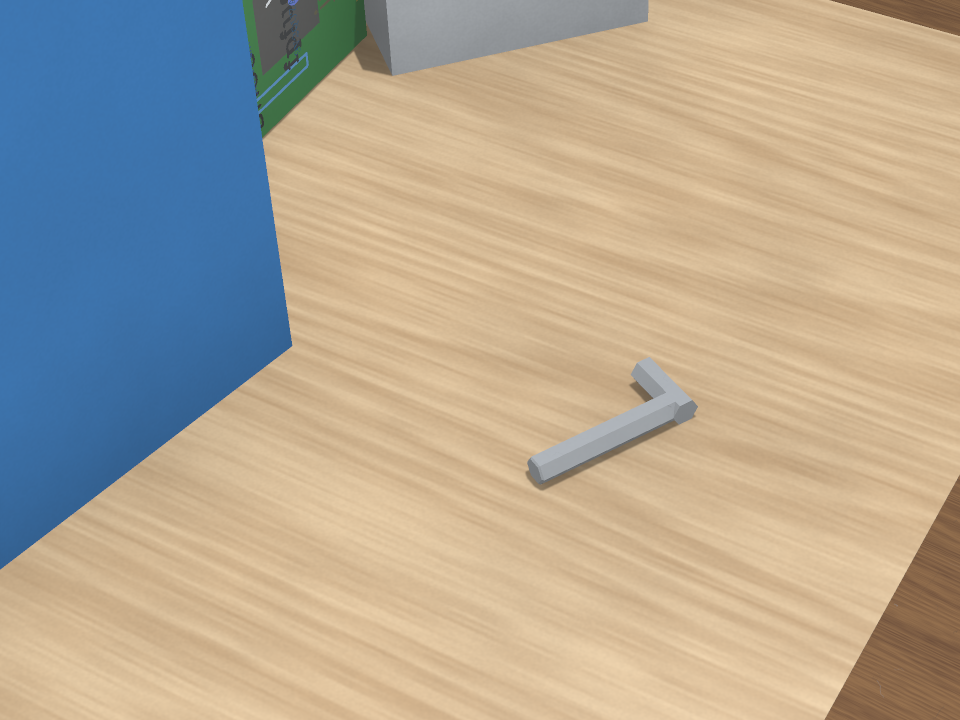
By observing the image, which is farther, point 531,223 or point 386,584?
point 531,223

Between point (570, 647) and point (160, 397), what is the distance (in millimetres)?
97

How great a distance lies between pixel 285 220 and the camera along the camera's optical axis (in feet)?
1.422

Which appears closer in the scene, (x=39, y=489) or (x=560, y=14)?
(x=39, y=489)

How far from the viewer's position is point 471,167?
0.445m

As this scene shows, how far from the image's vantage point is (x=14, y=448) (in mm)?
350

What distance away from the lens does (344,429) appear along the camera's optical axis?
0.385 m

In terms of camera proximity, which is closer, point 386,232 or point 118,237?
point 118,237

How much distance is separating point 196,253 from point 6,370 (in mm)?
46

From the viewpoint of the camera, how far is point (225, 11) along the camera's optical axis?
0.342 meters

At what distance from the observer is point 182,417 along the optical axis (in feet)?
1.263

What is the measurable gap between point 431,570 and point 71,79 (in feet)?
0.366

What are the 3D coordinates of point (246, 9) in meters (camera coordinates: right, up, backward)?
(-0.053, 0.079, -0.431)

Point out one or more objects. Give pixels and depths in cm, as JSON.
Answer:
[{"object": "hex key", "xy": [620, 426], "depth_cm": 37.5}]

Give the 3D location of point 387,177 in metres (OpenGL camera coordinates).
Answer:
(-0.021, 0.042, -0.443)

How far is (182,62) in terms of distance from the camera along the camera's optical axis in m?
0.339

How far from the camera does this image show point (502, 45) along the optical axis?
47.6 centimetres

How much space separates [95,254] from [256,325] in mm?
54
